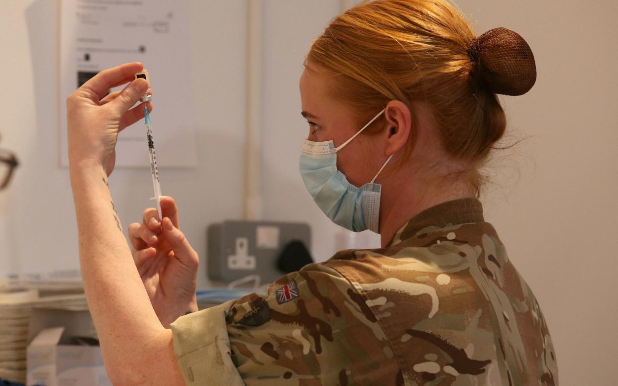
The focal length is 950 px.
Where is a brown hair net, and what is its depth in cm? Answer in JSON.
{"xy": [502, 62], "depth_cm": 105.1}
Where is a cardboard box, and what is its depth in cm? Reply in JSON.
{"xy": [63, 349], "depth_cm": 152.8}
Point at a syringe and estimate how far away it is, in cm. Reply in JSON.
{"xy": [153, 163], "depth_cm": 123.9}
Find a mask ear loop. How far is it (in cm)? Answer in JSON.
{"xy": [359, 132], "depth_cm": 109.1}
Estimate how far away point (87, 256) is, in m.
1.04
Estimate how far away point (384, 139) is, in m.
1.08
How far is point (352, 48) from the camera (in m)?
1.07
